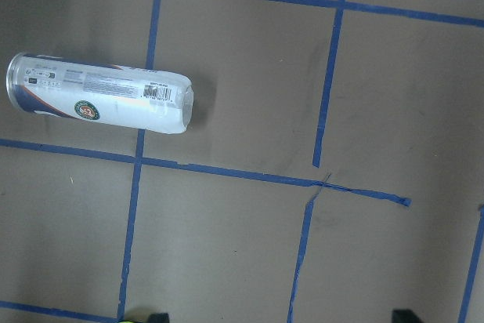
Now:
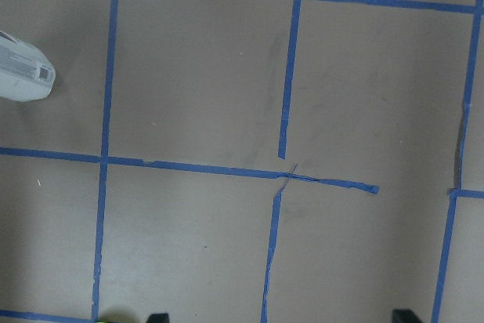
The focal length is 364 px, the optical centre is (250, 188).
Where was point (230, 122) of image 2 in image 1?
[266, 129]
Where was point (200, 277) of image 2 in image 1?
[228, 281]
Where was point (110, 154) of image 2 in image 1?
[144, 155]
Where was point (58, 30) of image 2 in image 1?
[98, 28]
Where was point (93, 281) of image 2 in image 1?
[121, 281]
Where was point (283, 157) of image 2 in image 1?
[317, 165]
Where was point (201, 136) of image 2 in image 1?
[237, 140]
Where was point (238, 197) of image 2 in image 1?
[270, 204]
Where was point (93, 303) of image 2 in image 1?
[120, 302]
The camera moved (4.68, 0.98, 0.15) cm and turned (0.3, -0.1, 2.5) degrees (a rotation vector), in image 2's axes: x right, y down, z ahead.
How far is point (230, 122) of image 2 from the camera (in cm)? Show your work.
In image 1: (266, 129)
Lens distortion: small
Without the rotation = (266, 129) rotated by (-0.3, 0.1, -2.5) degrees = (264, 130)
Disparity in x = 264 − 230 = 34 px
Pixels from centre = 264 − 250 = 14 px
Depth = (focal length × move right − pixels from centre × move ahead) ÷ disparity = (364 × 4.68 − 14 × 0.15) ÷ 34 = (1703.52 − 2.1) ÷ 34 = 1701.42 ÷ 34 = 50.0 cm
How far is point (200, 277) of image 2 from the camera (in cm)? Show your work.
In image 1: (228, 281)
Lens distortion: small
Without the rotation = (228, 281) rotated by (-0.3, 0.1, -2.5) degrees = (233, 284)
Disparity in x = 233 − 200 = 33 px
Pixels from centre = 233 − 250 = -17 px
Depth = (focal length × move right − pixels from centre × move ahead) ÷ disparity = (364 × 4.68 − (-17) × 0.15) ÷ 33 = (1703.52 − (-2.55)) ÷ 33 = 1706.07 ÷ 33 = 51.7 cm
